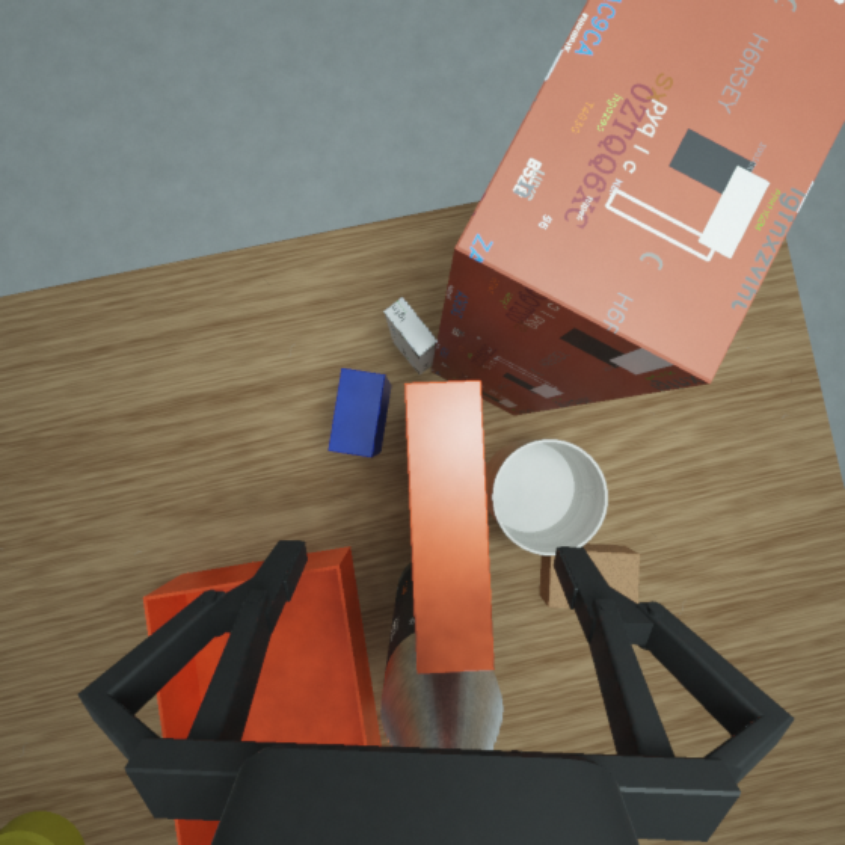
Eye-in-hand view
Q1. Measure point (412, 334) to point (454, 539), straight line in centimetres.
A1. 15 centimetres

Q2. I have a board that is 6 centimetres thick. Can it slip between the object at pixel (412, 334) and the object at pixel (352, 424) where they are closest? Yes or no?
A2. no

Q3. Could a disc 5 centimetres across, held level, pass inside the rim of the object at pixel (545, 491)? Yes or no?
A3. yes

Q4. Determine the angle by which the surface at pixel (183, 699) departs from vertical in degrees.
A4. 0 deg

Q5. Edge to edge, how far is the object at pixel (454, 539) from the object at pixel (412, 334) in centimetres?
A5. 3 centimetres

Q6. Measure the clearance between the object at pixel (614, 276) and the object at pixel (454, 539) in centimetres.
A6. 2 centimetres

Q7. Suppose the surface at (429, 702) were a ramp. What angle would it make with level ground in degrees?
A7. 65 deg

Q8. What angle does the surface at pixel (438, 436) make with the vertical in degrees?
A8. 90 deg

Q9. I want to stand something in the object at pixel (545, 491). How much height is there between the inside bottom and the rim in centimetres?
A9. 6 centimetres

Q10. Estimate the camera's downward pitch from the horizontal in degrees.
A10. 89 deg

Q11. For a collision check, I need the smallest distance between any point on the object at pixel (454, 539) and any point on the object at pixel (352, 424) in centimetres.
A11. 2 centimetres

